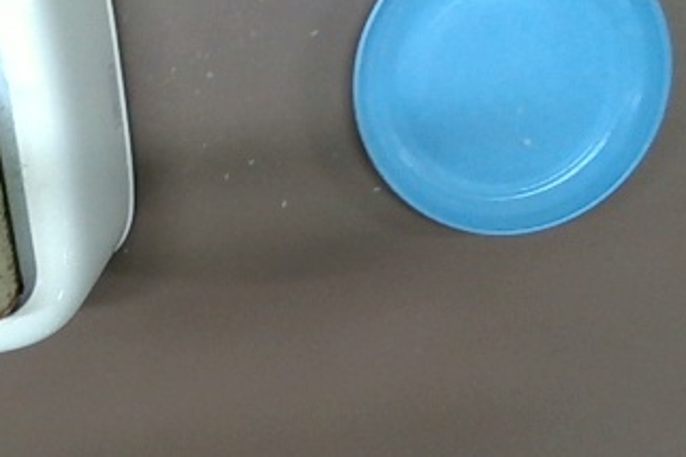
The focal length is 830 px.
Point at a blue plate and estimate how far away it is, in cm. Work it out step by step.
Pixel: (511, 73)
Opposite edges: (353, 77), (672, 77)
Apparent size = 672 - 353 = 319 px
Real size: about 20.0 cm
Depth = focal length * real size / apparent size = 830 * 20.0 / 319 = 52.0 cm
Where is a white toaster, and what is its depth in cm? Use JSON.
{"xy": [52, 82], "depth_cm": 38.9}
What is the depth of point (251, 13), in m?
0.531
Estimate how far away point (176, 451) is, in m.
0.605
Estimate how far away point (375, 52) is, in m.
0.521
